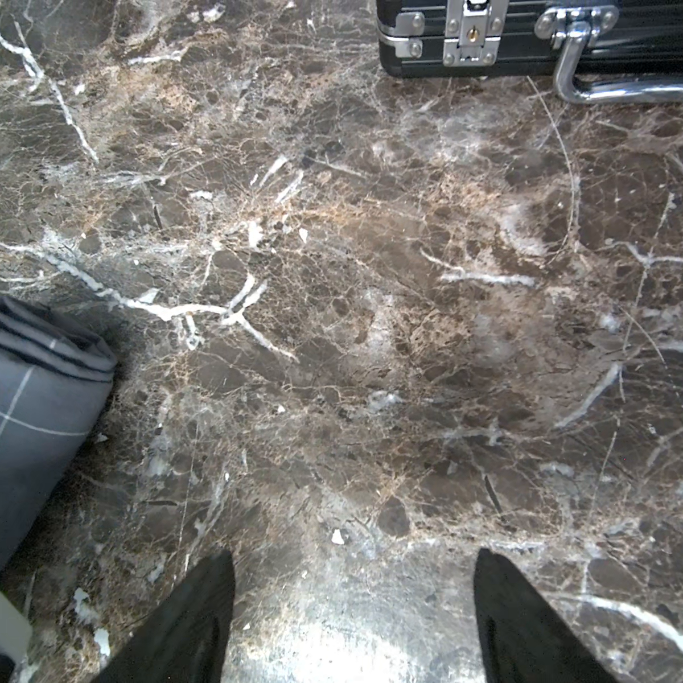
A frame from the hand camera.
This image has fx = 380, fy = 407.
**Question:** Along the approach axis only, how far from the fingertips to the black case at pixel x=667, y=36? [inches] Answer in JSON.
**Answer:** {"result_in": 6.5}

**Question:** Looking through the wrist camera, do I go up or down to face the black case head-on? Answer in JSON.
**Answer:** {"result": "up"}

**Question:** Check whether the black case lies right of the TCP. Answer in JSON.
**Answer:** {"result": true}

